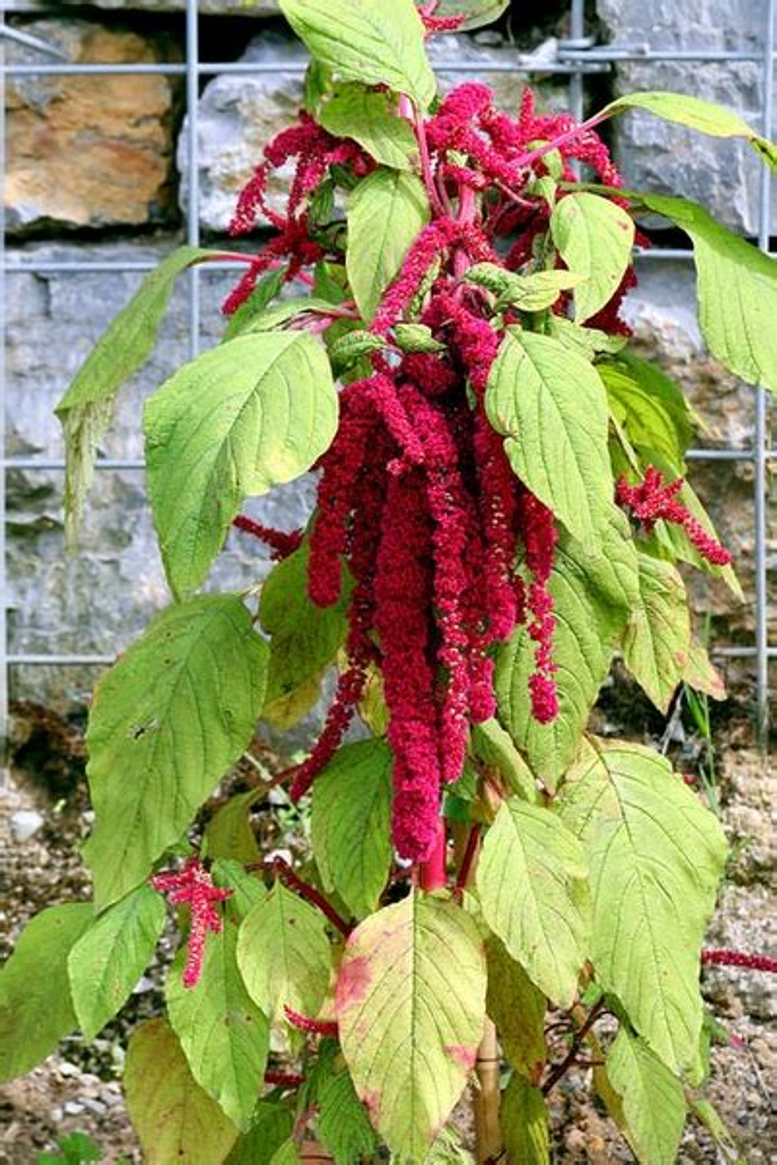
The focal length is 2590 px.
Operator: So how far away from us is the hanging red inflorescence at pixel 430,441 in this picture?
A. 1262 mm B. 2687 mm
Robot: A
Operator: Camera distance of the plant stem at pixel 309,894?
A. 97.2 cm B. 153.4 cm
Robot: B
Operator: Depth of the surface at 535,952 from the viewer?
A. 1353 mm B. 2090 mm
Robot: A
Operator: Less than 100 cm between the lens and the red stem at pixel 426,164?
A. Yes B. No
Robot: B
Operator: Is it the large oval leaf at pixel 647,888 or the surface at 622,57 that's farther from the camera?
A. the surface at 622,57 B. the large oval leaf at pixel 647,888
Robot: A
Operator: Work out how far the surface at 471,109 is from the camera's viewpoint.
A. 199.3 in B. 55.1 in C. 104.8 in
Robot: B
